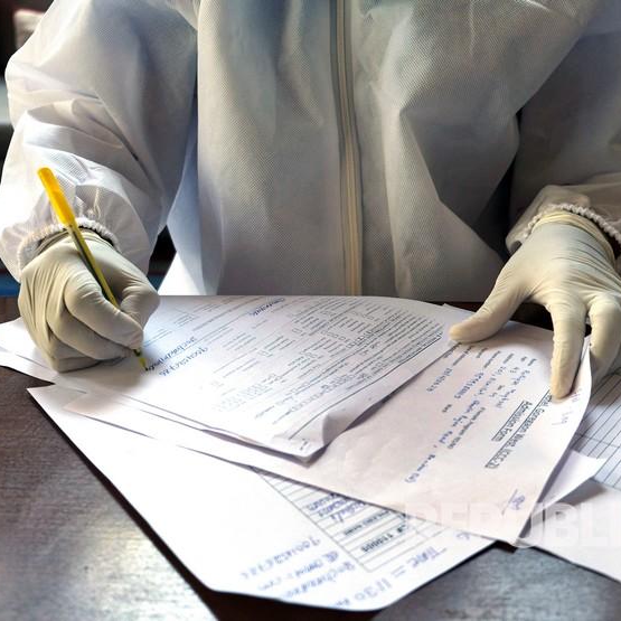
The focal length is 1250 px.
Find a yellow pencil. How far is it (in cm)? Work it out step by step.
Pixel: (78, 237)
Edges: (40, 168), (146, 369)
Span in the image = √((146 − 40)² + (369 − 168)²) = 227 px
Physical span ≈ 12.4 cm
Distance = focal length × physical span ÷ span in the image = 1250 × 12.4 ÷ 227 = 68.3 cm
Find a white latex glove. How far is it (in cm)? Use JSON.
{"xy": [568, 299], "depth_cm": 68.3}
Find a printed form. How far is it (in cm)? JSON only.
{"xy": [422, 434], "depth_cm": 60.3}
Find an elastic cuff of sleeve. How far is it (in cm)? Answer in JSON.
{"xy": [584, 215], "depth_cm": 79.4}
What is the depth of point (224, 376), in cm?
65.8
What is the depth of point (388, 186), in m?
0.839
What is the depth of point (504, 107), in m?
0.821
